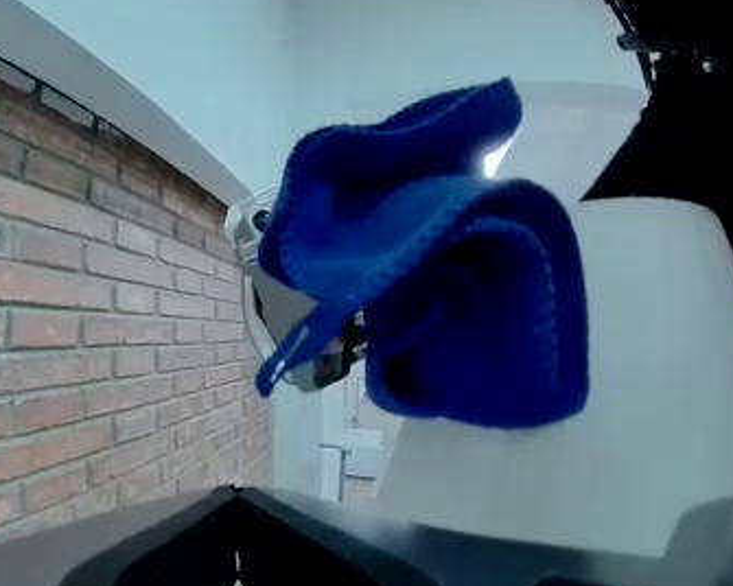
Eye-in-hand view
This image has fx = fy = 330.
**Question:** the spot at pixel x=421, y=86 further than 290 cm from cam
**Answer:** No.

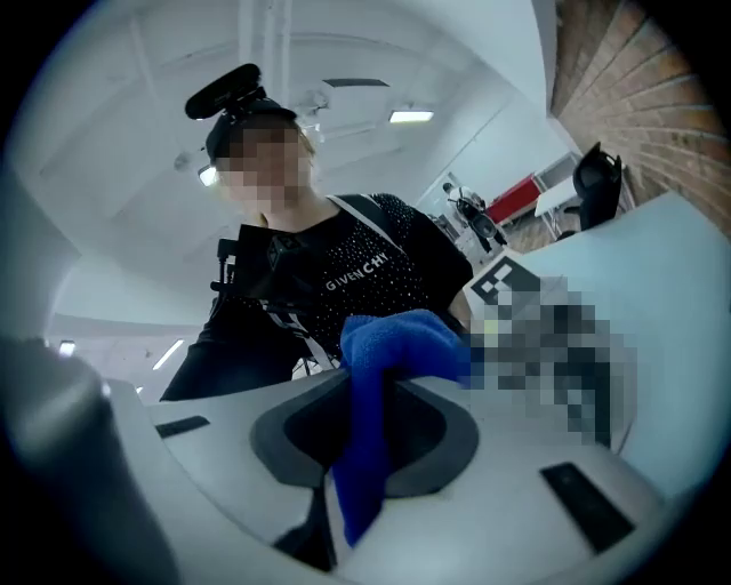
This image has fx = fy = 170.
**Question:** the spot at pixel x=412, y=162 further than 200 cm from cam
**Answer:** Yes.

